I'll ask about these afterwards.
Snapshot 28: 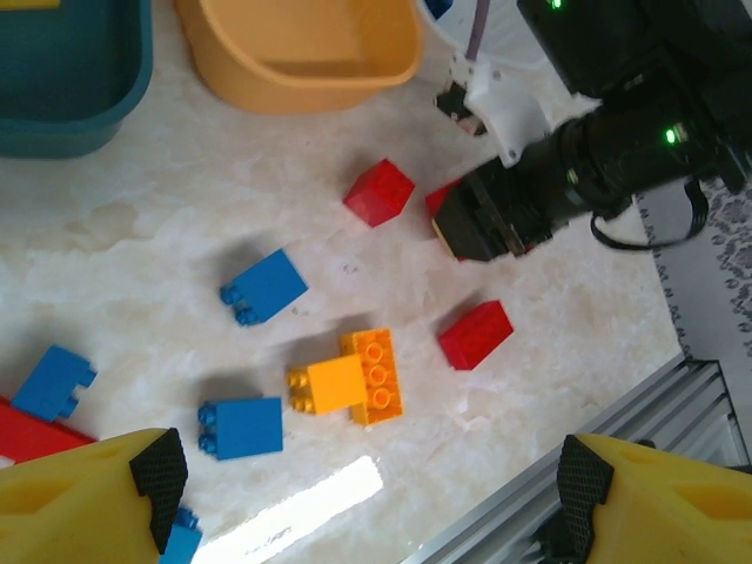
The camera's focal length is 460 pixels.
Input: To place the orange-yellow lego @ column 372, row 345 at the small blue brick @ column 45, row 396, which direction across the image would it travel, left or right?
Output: left
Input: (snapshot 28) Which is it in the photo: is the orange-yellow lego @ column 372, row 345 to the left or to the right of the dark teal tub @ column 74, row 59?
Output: right
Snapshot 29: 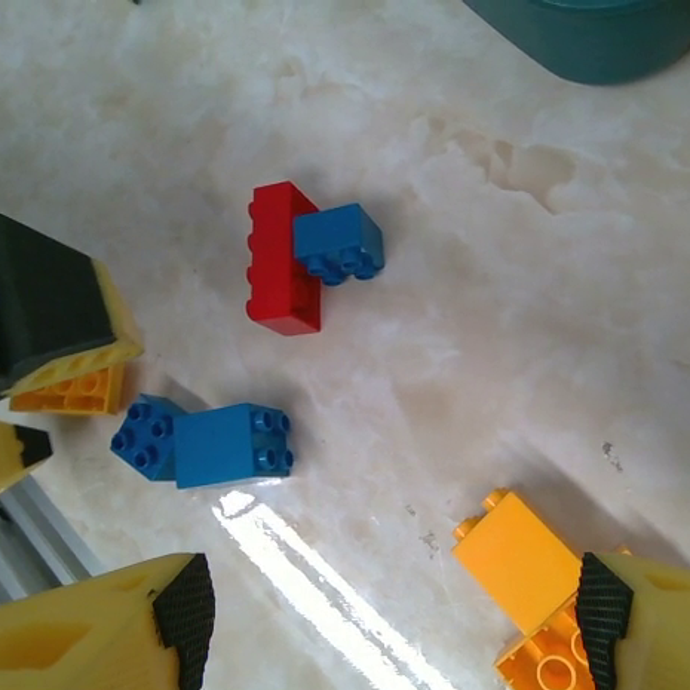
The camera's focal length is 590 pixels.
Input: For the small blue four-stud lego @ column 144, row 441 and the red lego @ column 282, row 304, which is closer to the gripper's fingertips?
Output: the red lego
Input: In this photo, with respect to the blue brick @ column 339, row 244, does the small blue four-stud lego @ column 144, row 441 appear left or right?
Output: left
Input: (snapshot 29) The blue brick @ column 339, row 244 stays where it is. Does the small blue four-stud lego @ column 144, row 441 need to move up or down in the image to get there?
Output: up
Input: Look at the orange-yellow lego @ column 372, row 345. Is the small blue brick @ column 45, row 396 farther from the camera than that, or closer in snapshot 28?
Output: closer
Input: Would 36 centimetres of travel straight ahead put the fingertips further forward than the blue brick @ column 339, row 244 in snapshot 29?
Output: yep
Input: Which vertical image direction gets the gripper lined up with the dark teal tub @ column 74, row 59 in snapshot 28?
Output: up
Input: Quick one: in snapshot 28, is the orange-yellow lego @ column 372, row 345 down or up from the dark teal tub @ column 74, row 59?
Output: down
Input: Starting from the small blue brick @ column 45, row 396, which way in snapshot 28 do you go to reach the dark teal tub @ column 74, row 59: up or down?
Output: up
